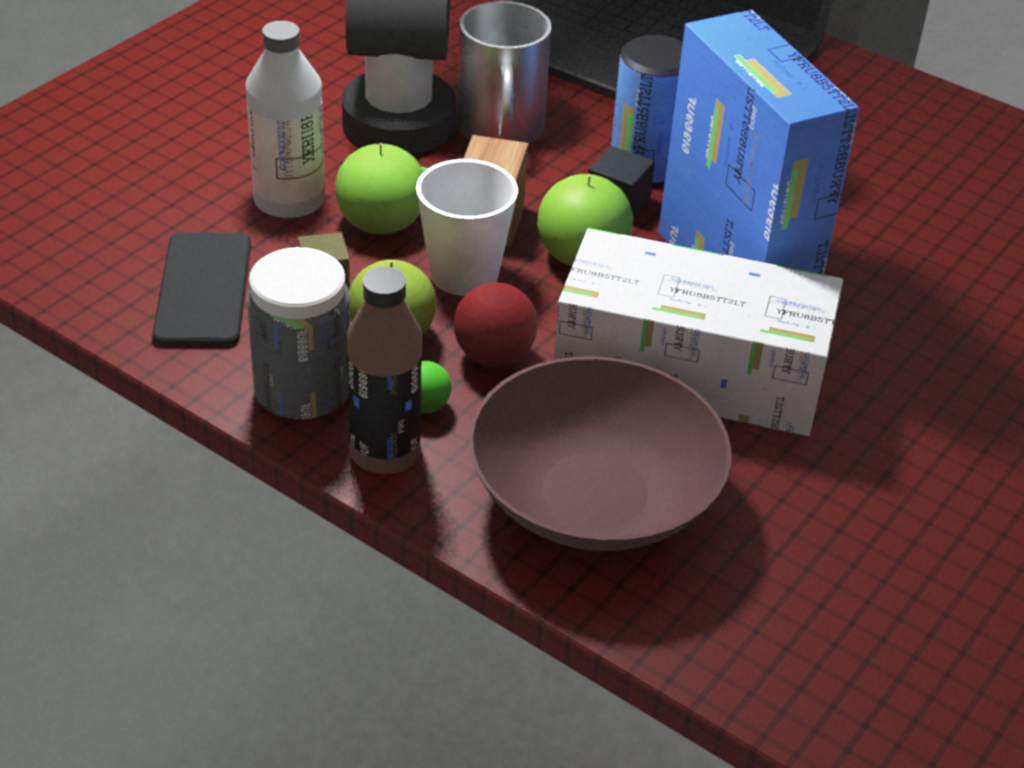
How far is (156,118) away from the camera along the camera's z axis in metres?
1.60

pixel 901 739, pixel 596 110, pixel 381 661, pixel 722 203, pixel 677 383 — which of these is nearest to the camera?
pixel 901 739

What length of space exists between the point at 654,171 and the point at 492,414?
38.4cm

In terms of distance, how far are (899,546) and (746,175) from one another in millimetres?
315

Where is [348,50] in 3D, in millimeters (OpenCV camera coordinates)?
(-146, -298, 1514)

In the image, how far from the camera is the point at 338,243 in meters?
1.41

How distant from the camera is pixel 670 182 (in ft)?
4.77

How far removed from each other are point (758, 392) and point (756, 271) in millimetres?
100

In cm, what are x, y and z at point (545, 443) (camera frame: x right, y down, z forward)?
(2.5, 4.5, 128.0)

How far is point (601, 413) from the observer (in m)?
1.29

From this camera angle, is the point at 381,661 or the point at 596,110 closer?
the point at 596,110

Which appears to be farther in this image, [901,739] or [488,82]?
[488,82]

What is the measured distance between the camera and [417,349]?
1.20m

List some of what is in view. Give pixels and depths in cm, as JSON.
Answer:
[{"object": "cup", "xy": [465, 239], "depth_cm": 137.0}, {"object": "bottle", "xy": [285, 126], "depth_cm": 142.7}]

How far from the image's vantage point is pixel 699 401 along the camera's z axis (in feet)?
4.13

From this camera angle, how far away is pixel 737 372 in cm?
128.9

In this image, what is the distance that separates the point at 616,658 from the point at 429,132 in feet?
1.99

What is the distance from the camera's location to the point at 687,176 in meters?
1.42
